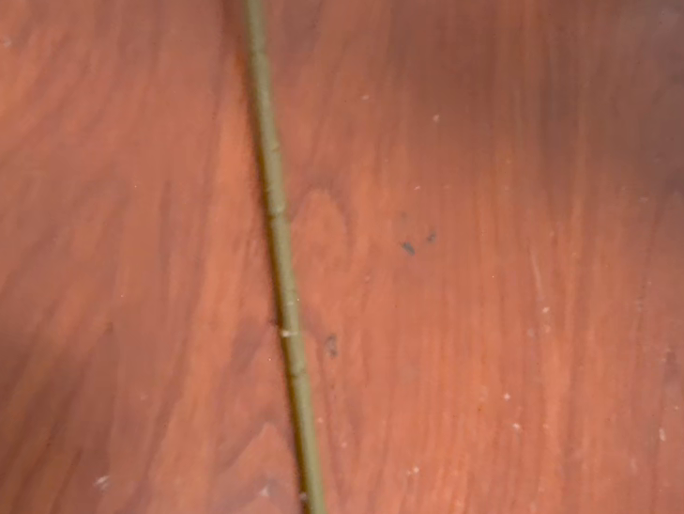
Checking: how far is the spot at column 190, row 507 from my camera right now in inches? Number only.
5.2
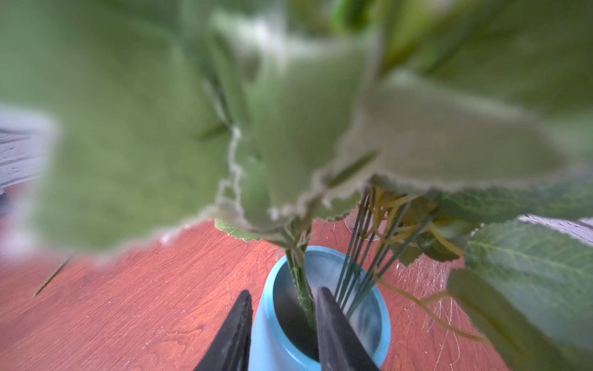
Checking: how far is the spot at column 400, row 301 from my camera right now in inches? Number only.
13.9
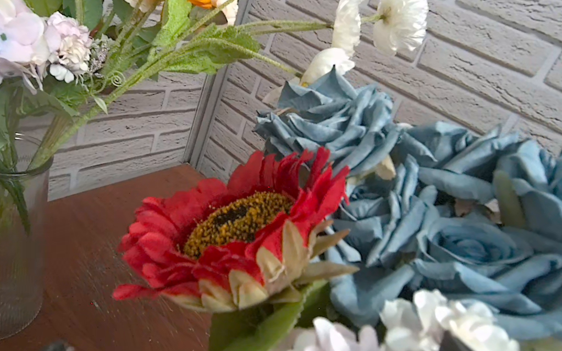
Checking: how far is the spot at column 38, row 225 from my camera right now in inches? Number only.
14.5
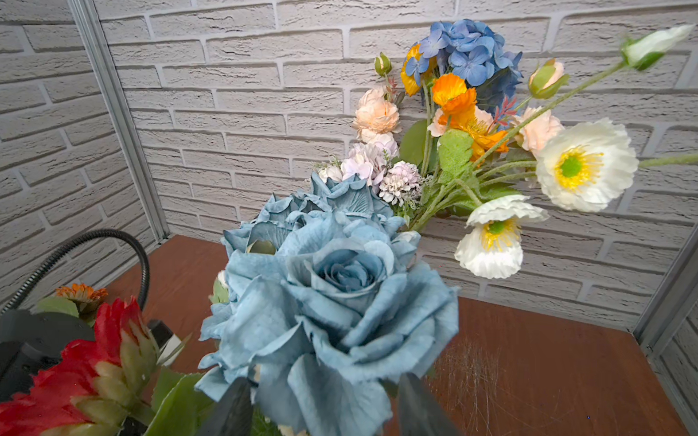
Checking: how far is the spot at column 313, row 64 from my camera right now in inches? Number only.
22.5
